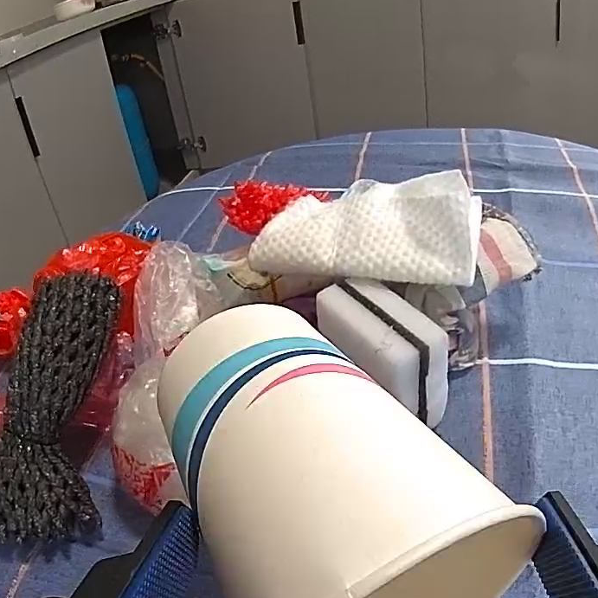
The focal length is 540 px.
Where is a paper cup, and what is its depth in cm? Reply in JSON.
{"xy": [330, 508], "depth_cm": 8.3}
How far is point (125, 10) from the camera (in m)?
1.173
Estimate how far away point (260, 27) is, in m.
1.463
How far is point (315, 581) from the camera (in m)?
0.074
